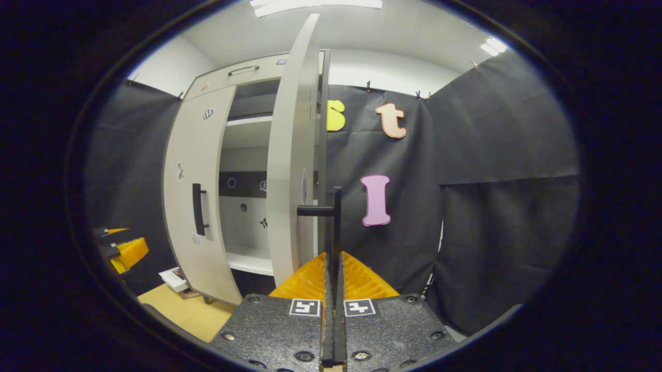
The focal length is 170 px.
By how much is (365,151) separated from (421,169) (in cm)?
17.6

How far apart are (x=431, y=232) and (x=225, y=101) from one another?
1.970 feet

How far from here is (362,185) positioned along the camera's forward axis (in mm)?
454

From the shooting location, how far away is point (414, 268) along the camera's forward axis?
43.1 cm

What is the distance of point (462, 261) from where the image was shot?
33.4 cm

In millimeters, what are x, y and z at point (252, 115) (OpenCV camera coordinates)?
(-176, -186, 302)

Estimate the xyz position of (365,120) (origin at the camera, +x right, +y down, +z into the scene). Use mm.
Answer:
(102, -241, 459)

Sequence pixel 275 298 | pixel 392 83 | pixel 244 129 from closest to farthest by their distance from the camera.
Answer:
pixel 275 298, pixel 244 129, pixel 392 83

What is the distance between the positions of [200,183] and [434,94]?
2.150ft

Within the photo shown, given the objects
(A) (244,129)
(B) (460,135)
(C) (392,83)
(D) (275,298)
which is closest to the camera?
(D) (275,298)

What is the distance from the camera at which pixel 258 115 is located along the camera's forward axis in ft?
1.004

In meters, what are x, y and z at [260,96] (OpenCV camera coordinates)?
(-0.129, -0.192, 0.236)

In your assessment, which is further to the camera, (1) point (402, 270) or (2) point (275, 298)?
(1) point (402, 270)

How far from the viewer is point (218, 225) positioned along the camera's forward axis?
17.8 centimetres

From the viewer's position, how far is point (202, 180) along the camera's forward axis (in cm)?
16.9

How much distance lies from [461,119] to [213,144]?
0.554 meters

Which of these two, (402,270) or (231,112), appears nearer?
(231,112)

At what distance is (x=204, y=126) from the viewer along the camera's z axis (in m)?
0.166

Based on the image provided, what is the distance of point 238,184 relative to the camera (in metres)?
0.325

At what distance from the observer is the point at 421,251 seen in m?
0.429

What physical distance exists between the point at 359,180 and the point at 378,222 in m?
0.148

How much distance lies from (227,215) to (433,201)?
0.550 m

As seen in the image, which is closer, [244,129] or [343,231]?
[244,129]
